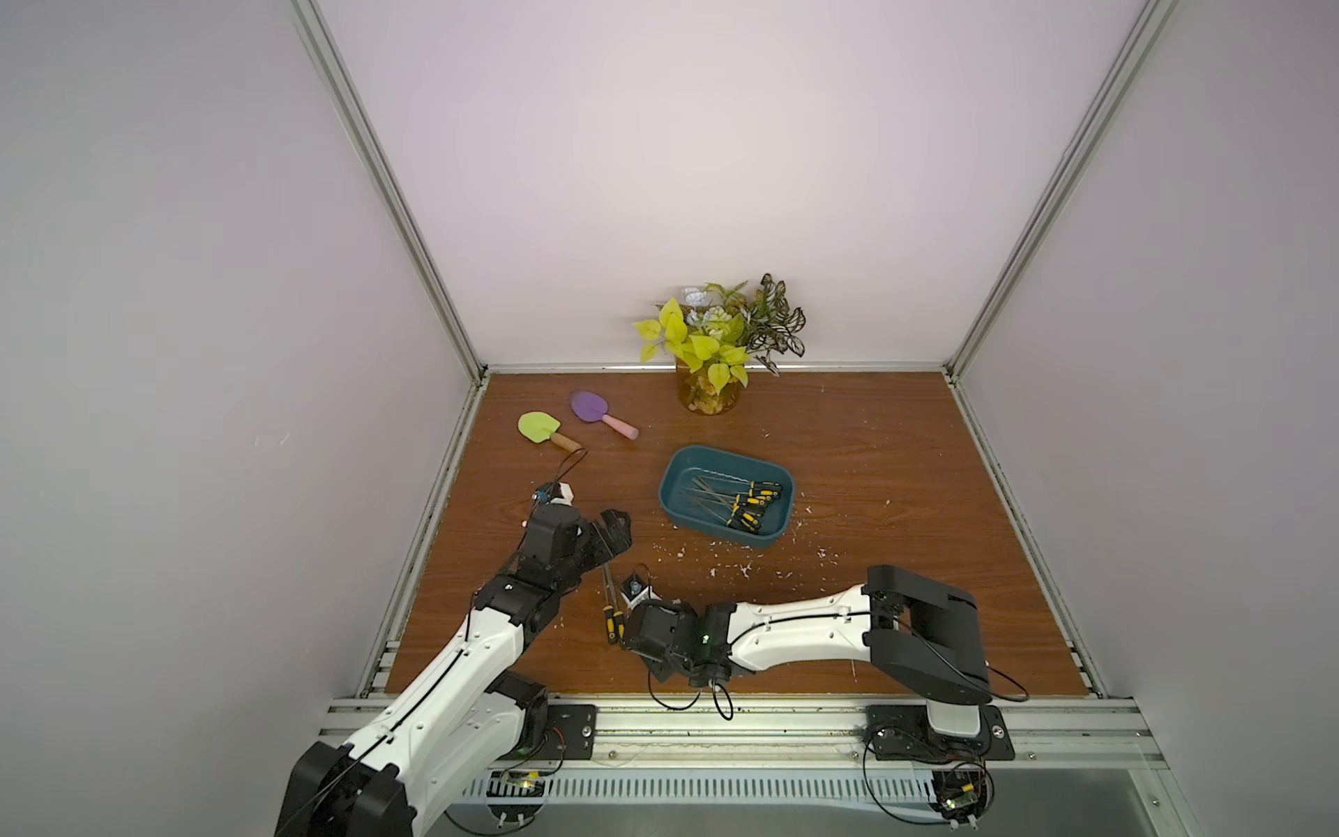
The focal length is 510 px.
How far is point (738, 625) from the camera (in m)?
0.583
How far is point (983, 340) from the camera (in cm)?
116.4
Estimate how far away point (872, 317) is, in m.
1.149
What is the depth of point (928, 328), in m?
1.167
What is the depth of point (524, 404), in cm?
118.6
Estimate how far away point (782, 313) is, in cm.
97.8
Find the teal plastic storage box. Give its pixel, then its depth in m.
(727, 495), 0.995 m
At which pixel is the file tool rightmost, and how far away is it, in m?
(754, 483), 1.009 m
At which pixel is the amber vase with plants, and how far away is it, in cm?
(716, 331), 103.8 cm
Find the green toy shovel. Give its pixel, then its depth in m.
(540, 428), 1.126 m
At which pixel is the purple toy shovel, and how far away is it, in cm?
(593, 409), 116.8 cm
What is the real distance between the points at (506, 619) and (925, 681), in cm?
43.2
